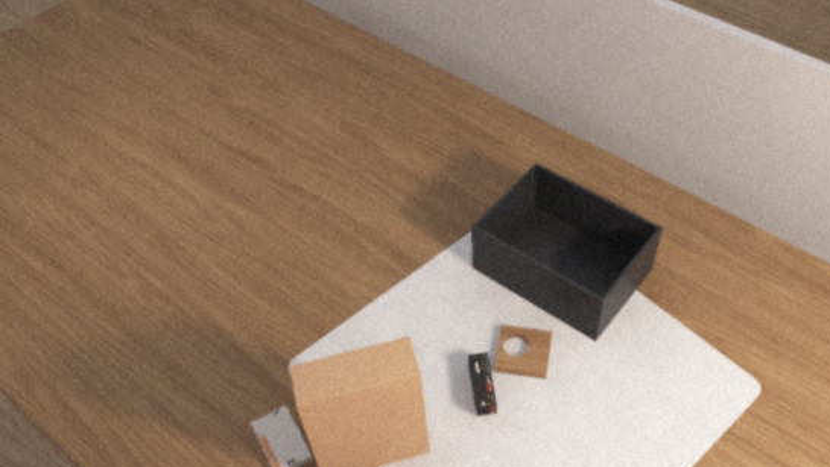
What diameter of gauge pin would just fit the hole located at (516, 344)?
3.2 centimetres

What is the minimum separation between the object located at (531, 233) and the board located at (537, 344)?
2.4 centimetres

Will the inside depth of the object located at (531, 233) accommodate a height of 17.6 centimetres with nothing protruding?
No

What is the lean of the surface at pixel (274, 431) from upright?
90 deg

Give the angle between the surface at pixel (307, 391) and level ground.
0 deg

